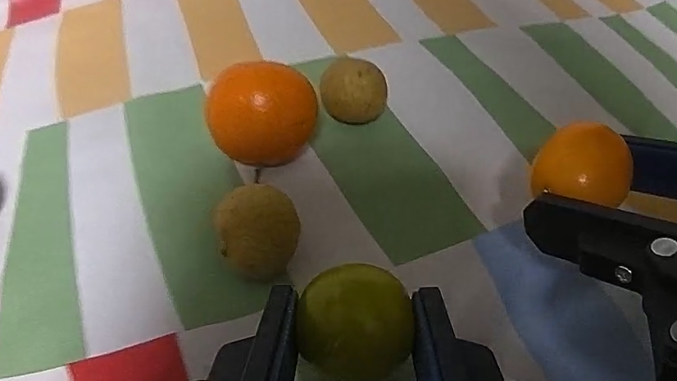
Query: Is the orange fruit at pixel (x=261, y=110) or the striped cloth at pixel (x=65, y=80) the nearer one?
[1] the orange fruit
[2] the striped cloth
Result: 1
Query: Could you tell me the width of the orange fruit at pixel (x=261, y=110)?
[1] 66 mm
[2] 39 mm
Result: 2
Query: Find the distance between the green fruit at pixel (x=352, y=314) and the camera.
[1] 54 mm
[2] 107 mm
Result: 2
